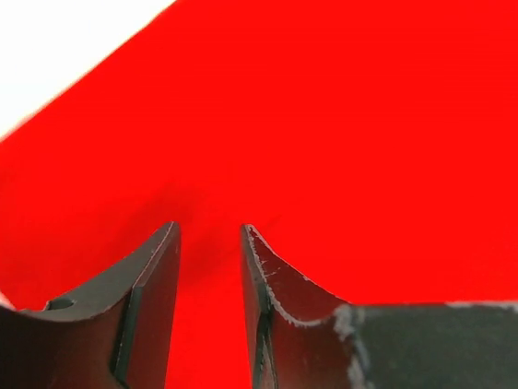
With respect to the gripper tips, the lateral displacement of the red cloth at pixel [320, 98] is 0.06 m to the right.
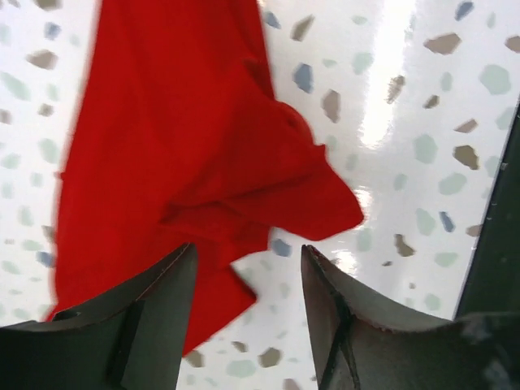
With respect to the gripper tips, the lateral displacement of the red cloth at pixel [187, 114] is 0.04 m to the left.
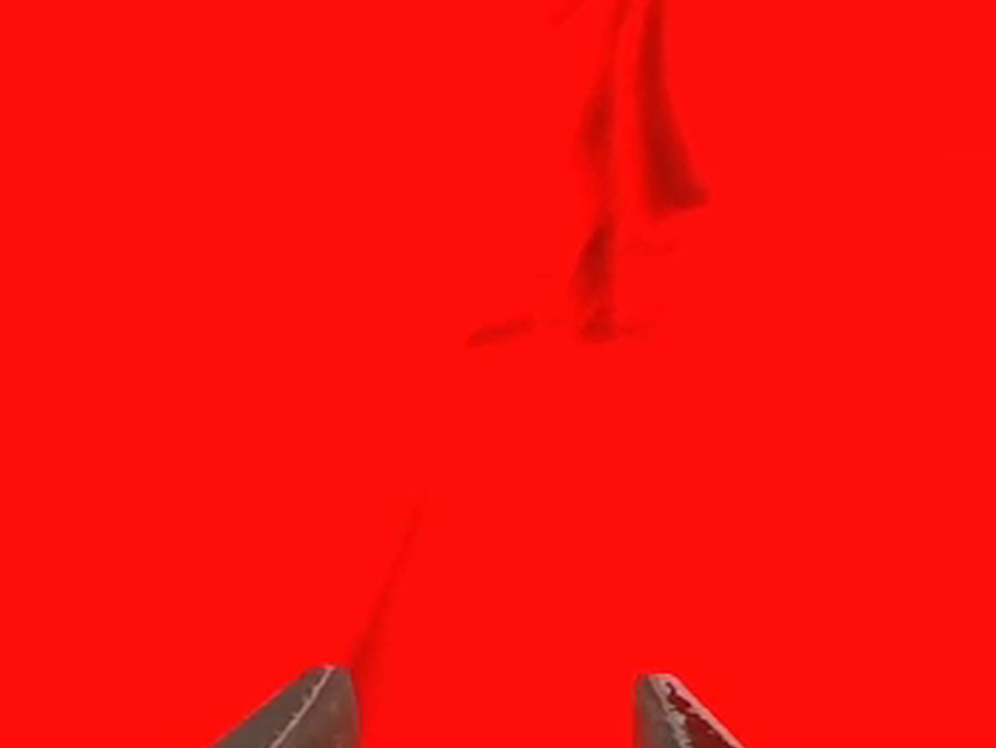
With respect to the gripper tips, the lateral displacement of the red cloth at pixel [181, 386] is 0.07 m to the left.
